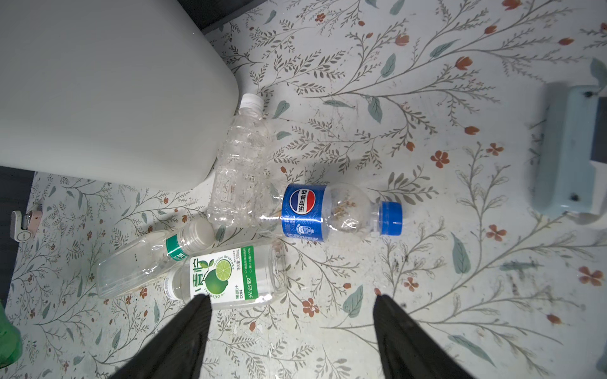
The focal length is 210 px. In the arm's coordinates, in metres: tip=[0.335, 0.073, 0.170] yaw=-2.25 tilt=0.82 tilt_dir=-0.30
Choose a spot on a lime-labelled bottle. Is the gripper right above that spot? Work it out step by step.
Lime-labelled bottle: pixel (226, 275)
Spot straight below the gripper: (343, 271)
Error right in the picture ≈ -0.128 m
Error up in the picture ≈ -0.003 m
Picture right, in the arm's axes = (cos(yaw), sin(yaw)) = (cos(-2.25), sin(-2.25)) = (-0.628, -0.778)
Picture up, in the arm's axes = (-sin(yaw), cos(yaw)) = (0.778, -0.628)
Move = error right · picture right + error up · picture up = -0.128 · (-0.628, -0.778) + (-0.003) · (0.778, -0.628) = (0.078, 0.101) m
Goal = tip + move = (0.335, 0.073) + (0.078, 0.101) = (0.413, 0.174) m
Distance to move = √(0.078² + 0.101²) = 0.128 m
Lined up (within 0.02 m)? 0.128 ≥ 0.02, so no
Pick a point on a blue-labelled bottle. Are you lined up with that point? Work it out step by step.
Blue-labelled bottle: pixel (325, 213)
Spot straight below the gripper: (343, 271)
Error right in the picture ≈ -0.006 m
Error up in the picture ≈ 0.053 m
Picture right, in the arm's axes = (cos(yaw), sin(yaw)) = (cos(-2.25), sin(-2.25)) = (-0.628, -0.778)
Picture up, in the arm's axes = (-sin(yaw), cos(yaw)) = (0.778, -0.628)
Move = error right · picture right + error up · picture up = -0.006 · (-0.628, -0.778) + 0.053 · (0.778, -0.628) = (0.045, -0.029) m
Goal = tip + move = (0.335, 0.073) + (0.045, -0.029) = (0.380, 0.044) m
Distance to move = √(0.045² + (-0.029)²) = 0.054 m
Lined up (within 0.02 m)? 0.054 ≥ 0.02, so no
